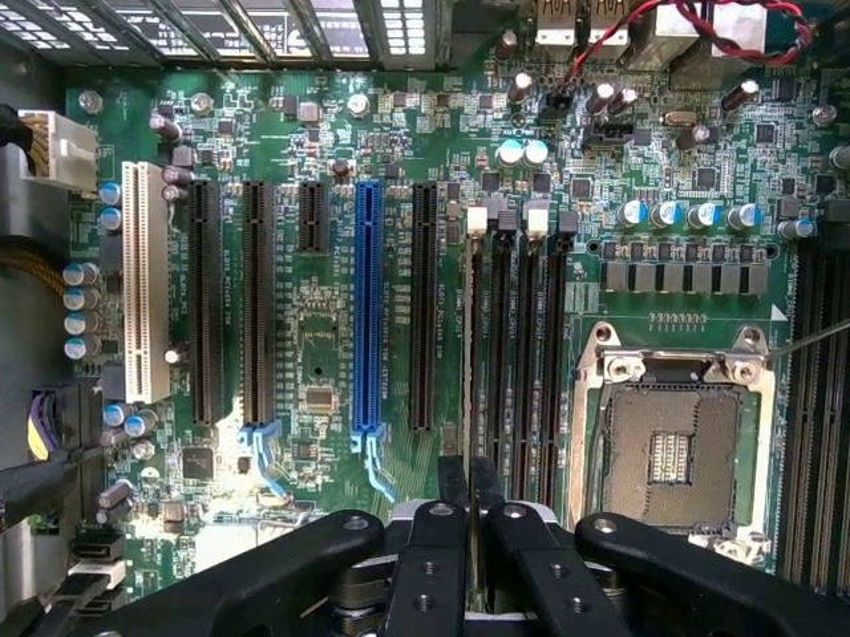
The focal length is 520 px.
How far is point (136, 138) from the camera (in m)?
0.19
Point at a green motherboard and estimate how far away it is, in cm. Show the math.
Position in the image: (492, 319)
Edges: (168, 330), (793, 303)
Size in the image = √((793 - 168)² + (330 - 303)²) = 626 px
Actual size ≈ 23.6 cm
Distance from the camera = focal length · actual size / size in the image = 520 · 23.6 / 626 = 19.6 cm
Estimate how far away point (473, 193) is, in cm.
19.2
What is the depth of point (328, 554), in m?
0.09
